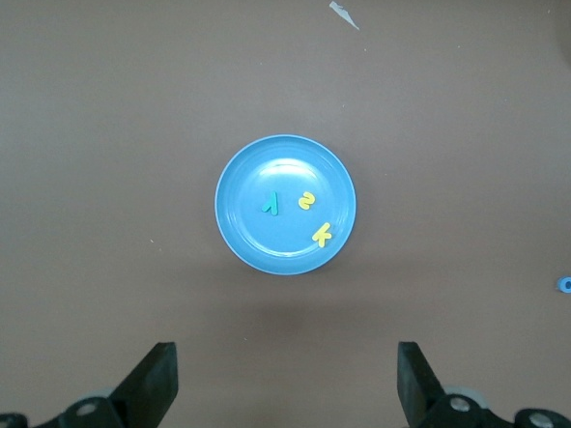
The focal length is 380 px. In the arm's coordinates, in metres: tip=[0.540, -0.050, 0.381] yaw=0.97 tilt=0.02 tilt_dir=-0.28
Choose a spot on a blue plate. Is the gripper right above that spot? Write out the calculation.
Blue plate: at (242, 234)
Going straight down, the gripper lands at: (303, 223)
Error right in the picture ≈ -0.089 m
Error up in the picture ≈ -0.012 m
Picture right, in the arm's axes = (cos(yaw), sin(yaw)) = (cos(0.97), sin(0.97)) = (0.565, 0.825)
Picture up, in the arm's axes = (-sin(yaw), cos(yaw)) = (-0.825, 0.565)
Move = error right × picture right + error up × picture up = -0.089 × (0.565, 0.825) + (-0.012) × (-0.825, 0.565) = (-0.040, -0.080) m
New position = tip + move = (0.540, -0.050) + (-0.040, -0.080) = (0.500, -0.130) m
Length of the move = √((-0.040)² + (-0.080)²) = 0.089 m
Lined up (within 0.02 m)? 0.089 ≥ 0.02, so no
